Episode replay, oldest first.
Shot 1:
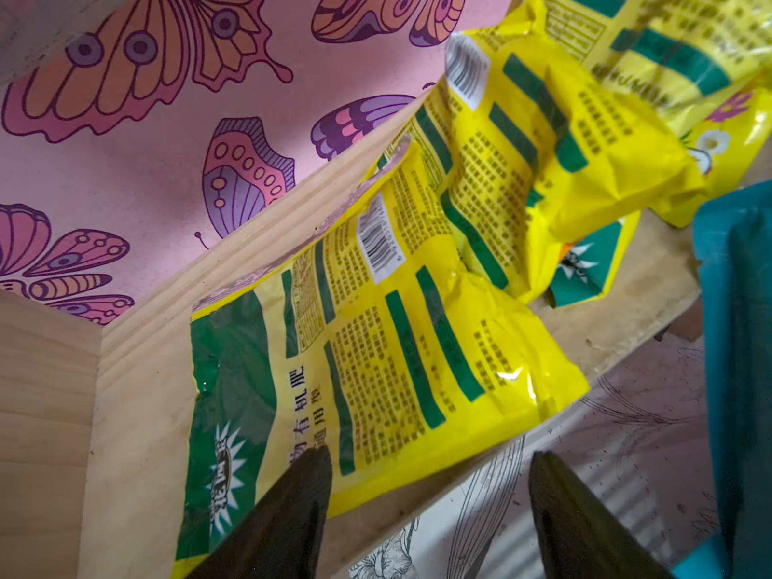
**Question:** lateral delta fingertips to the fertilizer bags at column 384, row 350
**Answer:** left: 15 millimetres

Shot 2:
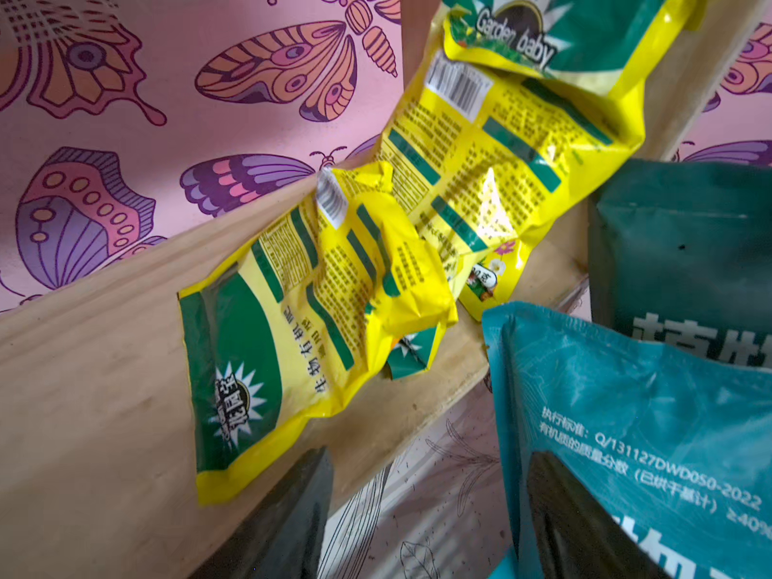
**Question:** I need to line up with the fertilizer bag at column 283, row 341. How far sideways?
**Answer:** left: 70 millimetres

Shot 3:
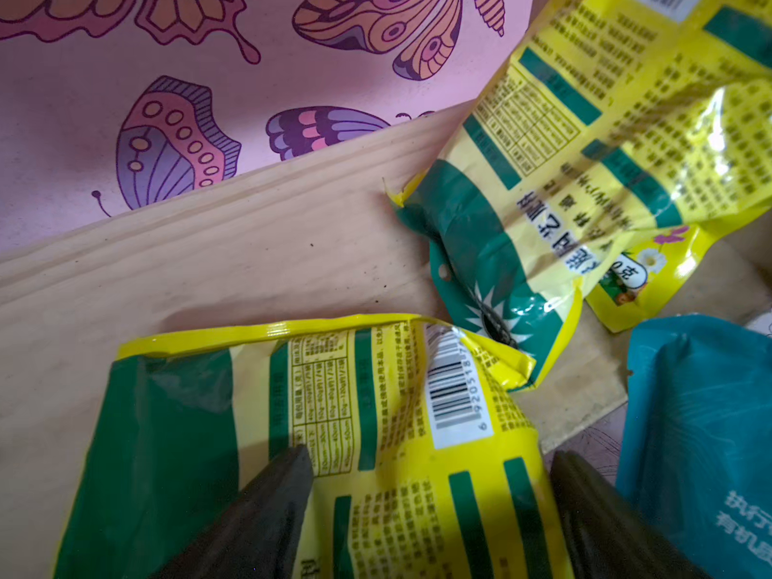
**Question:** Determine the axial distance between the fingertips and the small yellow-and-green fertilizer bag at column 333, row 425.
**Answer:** 7 millimetres

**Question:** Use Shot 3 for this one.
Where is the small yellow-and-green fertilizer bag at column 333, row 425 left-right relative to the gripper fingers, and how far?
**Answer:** left: 29 millimetres

